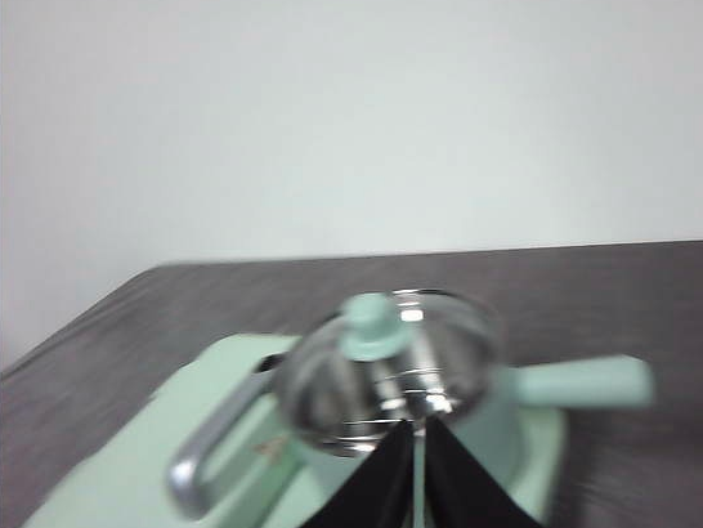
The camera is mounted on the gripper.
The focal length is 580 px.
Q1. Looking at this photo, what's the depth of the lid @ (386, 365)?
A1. 37.0 centimetres

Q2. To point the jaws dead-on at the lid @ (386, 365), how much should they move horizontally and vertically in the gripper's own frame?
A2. left by 1.9 centimetres, down by 10.2 centimetres

